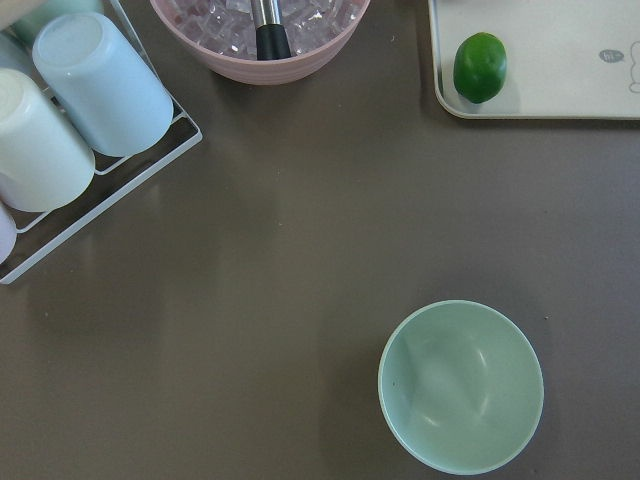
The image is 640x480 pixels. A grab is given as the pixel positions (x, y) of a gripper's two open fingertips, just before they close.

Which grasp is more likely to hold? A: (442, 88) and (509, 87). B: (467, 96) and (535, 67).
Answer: A

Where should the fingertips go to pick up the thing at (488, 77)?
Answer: [[438, 86], [509, 63]]

